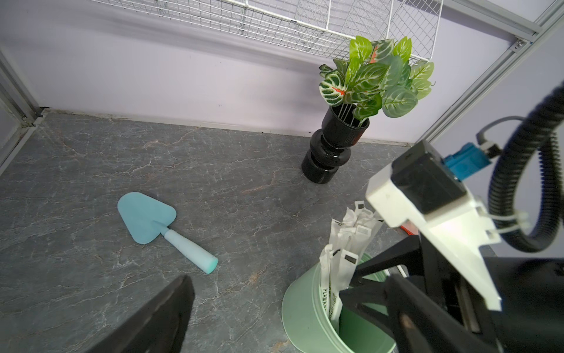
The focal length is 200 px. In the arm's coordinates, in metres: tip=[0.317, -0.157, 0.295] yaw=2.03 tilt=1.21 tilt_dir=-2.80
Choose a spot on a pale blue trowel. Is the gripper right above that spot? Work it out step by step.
Pale blue trowel: at (158, 226)
Where the gripper would land: (230, 337)
Error right in the picture ≈ -0.151 m
Error up in the picture ≈ 0.143 m
Picture right, in the arm's axes = (cos(yaw), sin(yaw)) = (cos(2.03), sin(2.03)) = (-0.443, 0.896)
Picture up, in the arm's axes = (-sin(yaw), cos(yaw)) = (-0.896, -0.443)
Move = error right × picture right + error up × picture up = -0.151 × (-0.443, 0.896) + 0.143 × (-0.896, -0.443) = (-0.061, -0.199) m
New position = tip + move = (0.317, -0.157) + (-0.061, -0.199) = (0.256, -0.356) m
Distance to move = √((-0.061)² + (-0.199)²) = 0.208 m
Lined up (within 0.02 m)? 0.208 ≥ 0.02, so no
